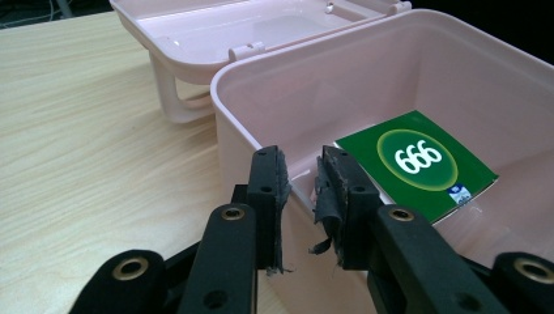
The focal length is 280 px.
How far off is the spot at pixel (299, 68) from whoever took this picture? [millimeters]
183 millimeters
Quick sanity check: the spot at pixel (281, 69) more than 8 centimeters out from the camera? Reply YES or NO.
YES
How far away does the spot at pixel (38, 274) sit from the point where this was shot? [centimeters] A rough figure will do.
19 centimeters
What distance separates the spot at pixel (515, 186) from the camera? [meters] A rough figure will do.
0.24 meters
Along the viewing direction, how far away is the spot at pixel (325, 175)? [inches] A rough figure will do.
4 inches
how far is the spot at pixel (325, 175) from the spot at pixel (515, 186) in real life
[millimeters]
228 millimeters
